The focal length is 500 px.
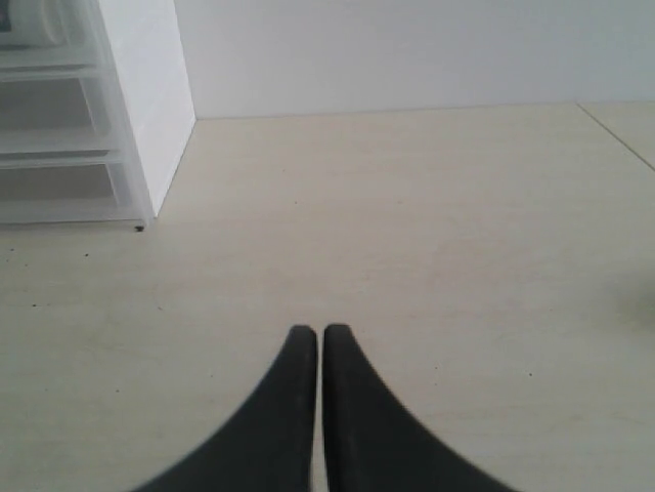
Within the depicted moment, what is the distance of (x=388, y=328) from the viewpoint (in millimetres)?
358

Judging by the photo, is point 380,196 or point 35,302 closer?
point 35,302

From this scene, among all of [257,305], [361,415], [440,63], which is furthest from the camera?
[440,63]

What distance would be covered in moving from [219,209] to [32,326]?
7.30 inches

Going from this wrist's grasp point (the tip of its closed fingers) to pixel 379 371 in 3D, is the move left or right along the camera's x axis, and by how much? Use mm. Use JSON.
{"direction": "right", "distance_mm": 35}

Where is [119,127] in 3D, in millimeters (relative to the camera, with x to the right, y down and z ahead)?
(-172, -81, 422)

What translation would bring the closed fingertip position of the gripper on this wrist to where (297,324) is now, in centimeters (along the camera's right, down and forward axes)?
(-2.0, 4.0, 24.5)

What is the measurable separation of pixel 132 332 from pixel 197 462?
1.072ft

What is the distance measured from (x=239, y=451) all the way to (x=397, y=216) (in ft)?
1.355

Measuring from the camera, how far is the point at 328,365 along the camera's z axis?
0.320ft

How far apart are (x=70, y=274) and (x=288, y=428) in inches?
15.81

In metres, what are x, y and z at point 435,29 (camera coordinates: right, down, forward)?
(0.132, -0.235, 0.612)

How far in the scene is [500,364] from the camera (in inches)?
12.99

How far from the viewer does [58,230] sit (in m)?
0.472

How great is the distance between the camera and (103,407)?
1.031ft

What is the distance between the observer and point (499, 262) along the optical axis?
0.413 meters

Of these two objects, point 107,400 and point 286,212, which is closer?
point 107,400

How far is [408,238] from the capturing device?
0.445 meters

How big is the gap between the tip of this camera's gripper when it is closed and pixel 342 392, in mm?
35

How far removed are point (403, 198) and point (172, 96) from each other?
0.914ft

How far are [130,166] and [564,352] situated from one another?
37.0cm

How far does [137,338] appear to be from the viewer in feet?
1.178

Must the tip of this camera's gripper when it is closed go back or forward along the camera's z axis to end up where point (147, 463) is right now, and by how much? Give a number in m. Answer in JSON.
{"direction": "forward", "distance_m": 0.163}

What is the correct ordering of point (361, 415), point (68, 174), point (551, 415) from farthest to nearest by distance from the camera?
point (68, 174) → point (551, 415) → point (361, 415)

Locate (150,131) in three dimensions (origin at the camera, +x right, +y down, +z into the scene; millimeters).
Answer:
(-164, -87, 475)

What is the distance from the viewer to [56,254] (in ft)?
1.449
